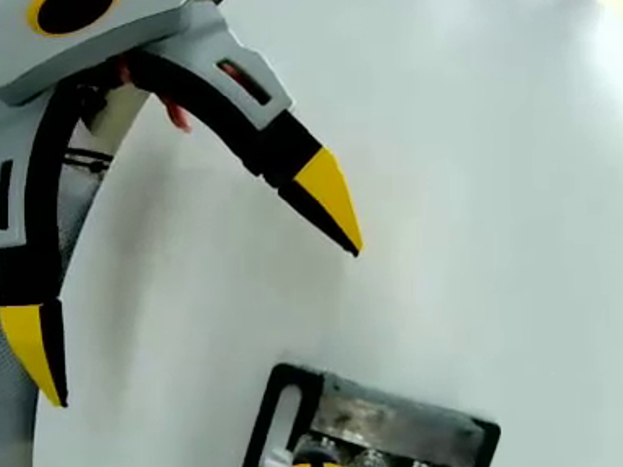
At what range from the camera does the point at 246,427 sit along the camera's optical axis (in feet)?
0.559

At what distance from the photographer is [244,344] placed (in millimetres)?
187

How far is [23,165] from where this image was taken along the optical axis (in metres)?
0.095

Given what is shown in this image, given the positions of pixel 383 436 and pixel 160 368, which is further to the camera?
pixel 160 368

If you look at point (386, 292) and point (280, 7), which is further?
point (280, 7)

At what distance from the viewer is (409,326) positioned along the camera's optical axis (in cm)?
18.4

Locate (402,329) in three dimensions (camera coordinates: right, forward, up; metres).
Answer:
(0.052, 0.184, -0.053)

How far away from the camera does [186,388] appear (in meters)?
0.180

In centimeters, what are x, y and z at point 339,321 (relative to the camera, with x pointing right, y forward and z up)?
(1.6, 18.8, -4.9)

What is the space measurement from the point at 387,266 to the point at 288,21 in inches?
9.52

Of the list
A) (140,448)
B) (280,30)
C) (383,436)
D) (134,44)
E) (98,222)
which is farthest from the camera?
(280,30)

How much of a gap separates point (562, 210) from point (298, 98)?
207mm

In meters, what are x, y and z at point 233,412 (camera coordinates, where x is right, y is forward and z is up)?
(-0.045, 0.174, -0.100)

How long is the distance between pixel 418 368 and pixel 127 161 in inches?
9.82

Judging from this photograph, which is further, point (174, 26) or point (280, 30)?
point (280, 30)

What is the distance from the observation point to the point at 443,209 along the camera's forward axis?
0.207 m

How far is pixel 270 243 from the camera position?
0.206m

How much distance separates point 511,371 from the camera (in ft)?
0.557

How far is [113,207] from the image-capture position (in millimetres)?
226

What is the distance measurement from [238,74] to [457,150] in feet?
0.519

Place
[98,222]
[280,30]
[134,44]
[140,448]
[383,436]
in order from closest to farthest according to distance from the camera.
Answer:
[134,44], [383,436], [140,448], [98,222], [280,30]

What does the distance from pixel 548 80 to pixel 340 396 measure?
0.326 m

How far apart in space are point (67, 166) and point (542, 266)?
13.71 inches
